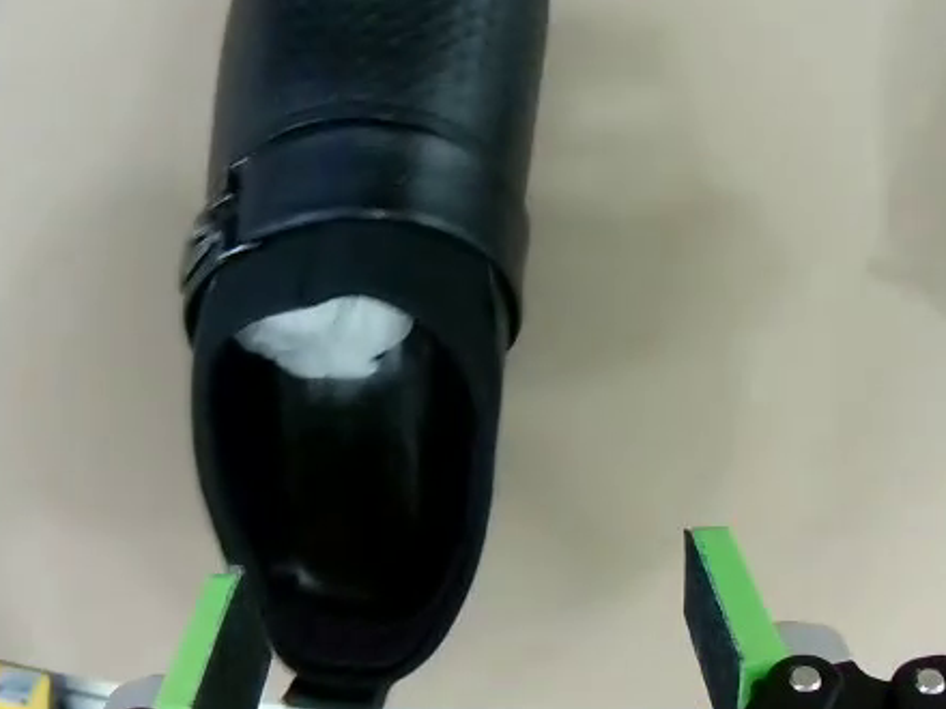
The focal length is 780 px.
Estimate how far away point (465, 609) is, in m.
0.283
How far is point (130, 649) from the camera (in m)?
0.286
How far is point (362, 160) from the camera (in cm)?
15.6
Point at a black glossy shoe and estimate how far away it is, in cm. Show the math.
Location: (390, 20)
Edge pixels: (192, 239), (522, 271)
Span in the image = √((522 − 192)² + (271 − 239)²) = 332 px
True span ≈ 7.5 cm
Distance from the camera = focal length × true span / span in the image = 780 × 7.5 / 332 = 17.6 cm
